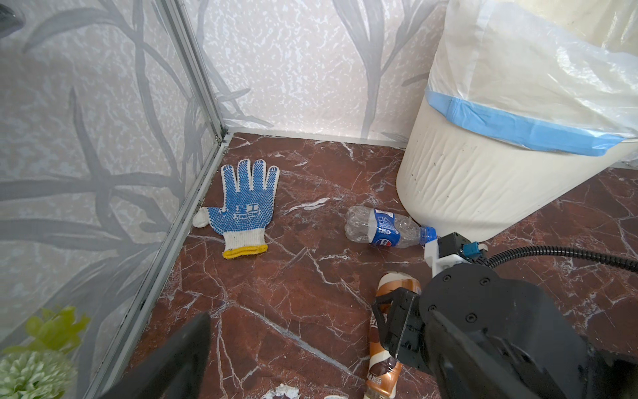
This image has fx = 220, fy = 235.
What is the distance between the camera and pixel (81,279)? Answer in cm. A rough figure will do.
I'd estimate 31 cm.
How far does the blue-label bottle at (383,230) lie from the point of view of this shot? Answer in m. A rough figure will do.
The blue-label bottle at (383,230) sits about 0.37 m away.
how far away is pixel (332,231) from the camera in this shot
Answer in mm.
Approximately 426 mm.
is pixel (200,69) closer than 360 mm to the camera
no
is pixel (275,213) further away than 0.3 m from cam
yes
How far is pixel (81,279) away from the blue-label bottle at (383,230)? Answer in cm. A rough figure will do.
Approximately 44 cm.
